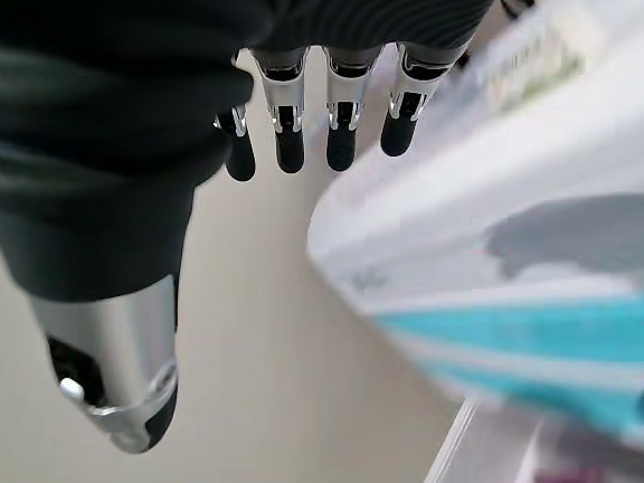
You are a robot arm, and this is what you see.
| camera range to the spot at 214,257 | 0.658 metres |
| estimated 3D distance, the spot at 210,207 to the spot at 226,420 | 0.389 metres |
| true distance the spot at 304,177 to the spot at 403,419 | 0.561 metres |
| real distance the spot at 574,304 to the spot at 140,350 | 0.264 metres |
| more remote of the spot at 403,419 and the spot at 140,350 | the spot at 403,419 |
